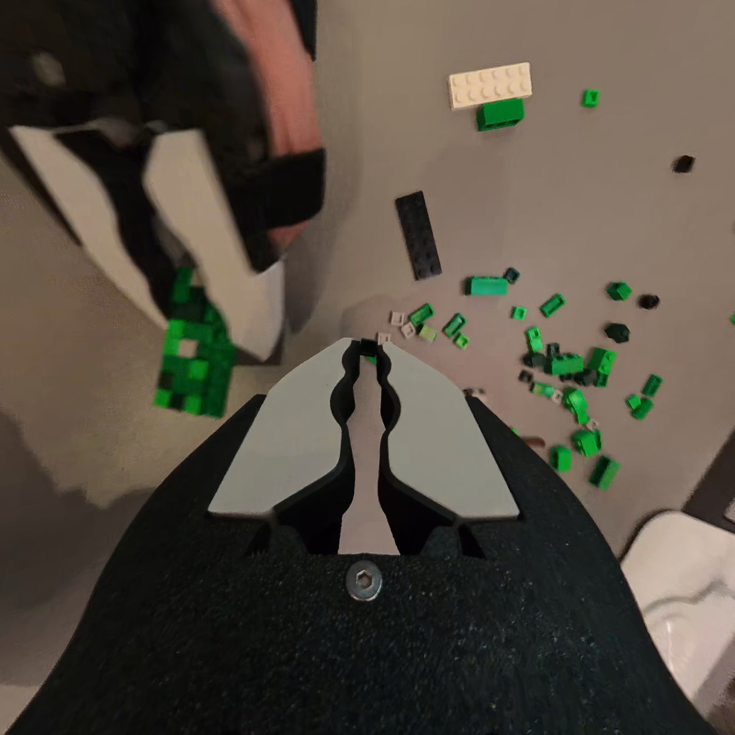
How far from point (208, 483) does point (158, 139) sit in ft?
0.30

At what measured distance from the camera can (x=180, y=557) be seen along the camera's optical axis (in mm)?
56

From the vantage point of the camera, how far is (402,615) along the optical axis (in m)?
0.04

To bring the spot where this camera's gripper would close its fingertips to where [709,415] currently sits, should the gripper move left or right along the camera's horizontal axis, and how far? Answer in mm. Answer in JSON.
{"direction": "right", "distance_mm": 274}

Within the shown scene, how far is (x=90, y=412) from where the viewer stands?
176 mm

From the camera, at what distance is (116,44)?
0.07m

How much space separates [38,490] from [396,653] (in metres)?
0.24

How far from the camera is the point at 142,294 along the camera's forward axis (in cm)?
13.1

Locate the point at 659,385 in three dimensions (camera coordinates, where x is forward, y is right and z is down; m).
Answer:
(0.233, 0.221, 0.013)

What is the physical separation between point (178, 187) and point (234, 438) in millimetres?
76

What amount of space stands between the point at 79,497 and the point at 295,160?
223mm

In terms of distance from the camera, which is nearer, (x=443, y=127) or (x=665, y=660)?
(x=443, y=127)

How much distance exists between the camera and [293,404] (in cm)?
9.1

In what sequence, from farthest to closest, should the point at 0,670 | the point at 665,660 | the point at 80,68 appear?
the point at 665,660 → the point at 0,670 → the point at 80,68

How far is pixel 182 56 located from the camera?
6.9 centimetres

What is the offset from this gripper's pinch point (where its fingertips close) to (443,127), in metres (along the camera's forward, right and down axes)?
(0.034, 0.044, -0.129)

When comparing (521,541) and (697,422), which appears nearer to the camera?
(521,541)

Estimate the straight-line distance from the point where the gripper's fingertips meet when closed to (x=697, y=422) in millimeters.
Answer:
290

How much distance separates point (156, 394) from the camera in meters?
0.14

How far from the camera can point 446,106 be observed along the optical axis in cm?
17.6

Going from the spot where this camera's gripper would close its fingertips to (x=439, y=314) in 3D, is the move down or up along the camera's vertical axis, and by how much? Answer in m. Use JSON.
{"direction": "up", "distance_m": 0.024}

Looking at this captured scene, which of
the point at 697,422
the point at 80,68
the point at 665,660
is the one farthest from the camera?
the point at 665,660

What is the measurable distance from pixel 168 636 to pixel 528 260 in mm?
232

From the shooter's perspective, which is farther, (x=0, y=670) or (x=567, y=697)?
(x=0, y=670)

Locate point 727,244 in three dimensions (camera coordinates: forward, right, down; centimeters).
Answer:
(22.0, 25.7, -8.8)

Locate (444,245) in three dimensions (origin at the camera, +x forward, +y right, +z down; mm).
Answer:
(191, 47, -75)

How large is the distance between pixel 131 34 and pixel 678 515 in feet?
1.36
